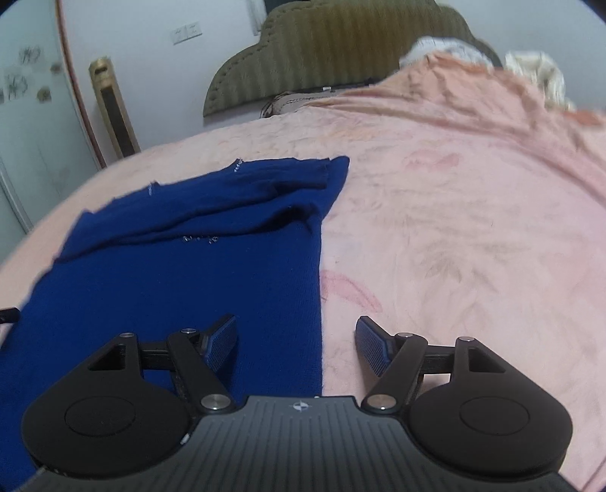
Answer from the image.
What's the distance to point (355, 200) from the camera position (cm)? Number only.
28.5
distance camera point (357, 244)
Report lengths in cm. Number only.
22.7
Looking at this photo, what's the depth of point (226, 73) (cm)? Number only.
126.2
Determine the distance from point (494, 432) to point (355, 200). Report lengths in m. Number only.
0.262
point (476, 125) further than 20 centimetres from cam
Yep.
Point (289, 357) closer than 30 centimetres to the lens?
Yep.
